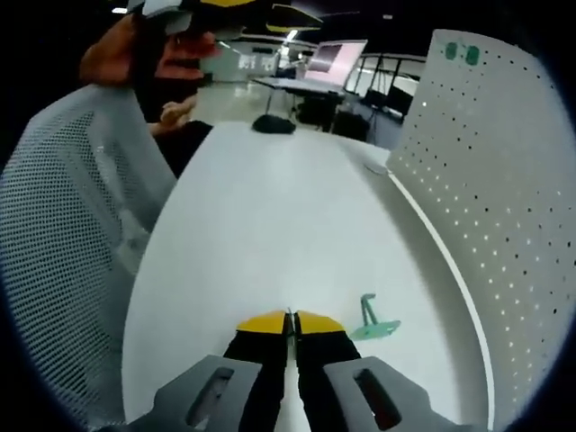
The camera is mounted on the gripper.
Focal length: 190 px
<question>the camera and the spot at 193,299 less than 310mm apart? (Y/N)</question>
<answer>Y.</answer>
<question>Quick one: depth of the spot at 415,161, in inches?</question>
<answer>11.2in.</answer>
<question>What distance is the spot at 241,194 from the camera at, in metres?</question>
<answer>0.221m.</answer>
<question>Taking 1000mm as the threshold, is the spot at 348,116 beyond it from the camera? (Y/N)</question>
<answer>Y.</answer>
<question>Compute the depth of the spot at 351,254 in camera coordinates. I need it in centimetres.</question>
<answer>18.9cm.</answer>
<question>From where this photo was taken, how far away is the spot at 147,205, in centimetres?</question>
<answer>17.9cm.</answer>
